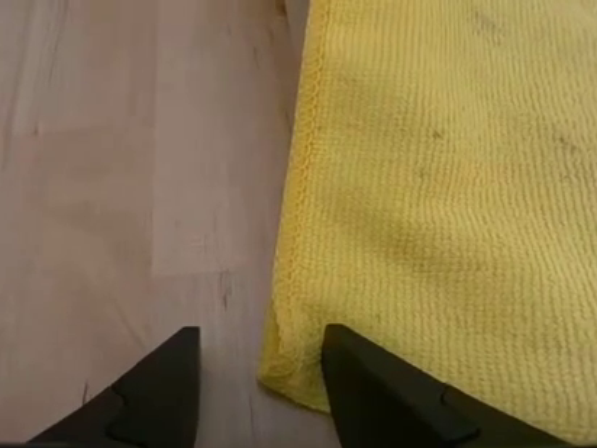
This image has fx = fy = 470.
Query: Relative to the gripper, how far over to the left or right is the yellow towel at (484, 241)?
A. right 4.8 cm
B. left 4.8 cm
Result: A. right 4.8 cm
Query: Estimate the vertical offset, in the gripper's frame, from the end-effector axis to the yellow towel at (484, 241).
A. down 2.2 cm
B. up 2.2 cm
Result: B. up 2.2 cm
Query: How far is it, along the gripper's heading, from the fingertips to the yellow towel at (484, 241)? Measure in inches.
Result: 0.3 in
